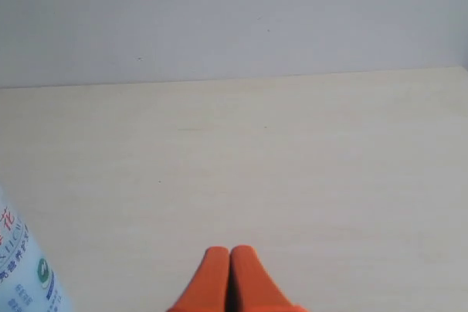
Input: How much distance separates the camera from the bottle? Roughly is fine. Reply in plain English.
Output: Around 27 cm.
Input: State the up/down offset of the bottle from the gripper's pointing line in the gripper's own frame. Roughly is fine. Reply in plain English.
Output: The bottle is 11 cm down.
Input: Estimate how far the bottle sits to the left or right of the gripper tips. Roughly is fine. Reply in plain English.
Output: Best guess: 14 cm to the left.
